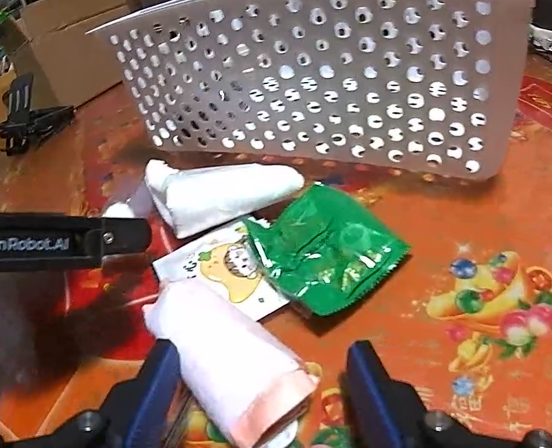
- rolled white towel in frame: true
- the spot at pixel (x=353, y=101) camera range: 0.192 meters
- farther from viewpoint the white perforated basket at (x=327, y=78) vs the spot at pixel (x=334, y=388): the white perforated basket at (x=327, y=78)
- which nearer the cartoon sachet vs the spot at pixel (x=23, y=12): the cartoon sachet
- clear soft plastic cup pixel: no clear soft plastic cup in this image
